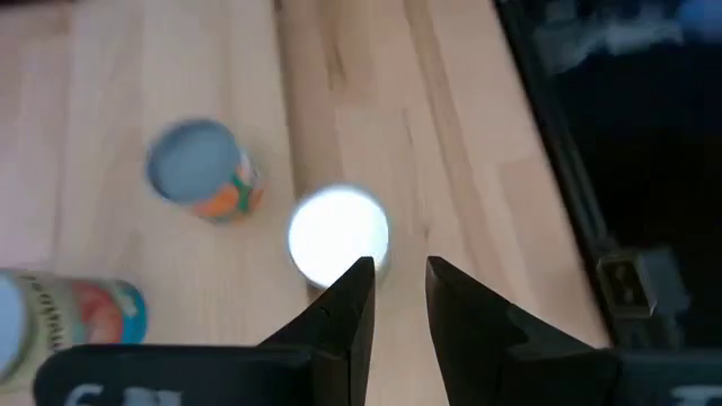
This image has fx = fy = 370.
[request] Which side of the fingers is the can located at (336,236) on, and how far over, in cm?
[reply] left by 3 centimetres
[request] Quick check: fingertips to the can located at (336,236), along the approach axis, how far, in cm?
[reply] 12 centimetres
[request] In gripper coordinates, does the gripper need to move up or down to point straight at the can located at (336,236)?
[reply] down
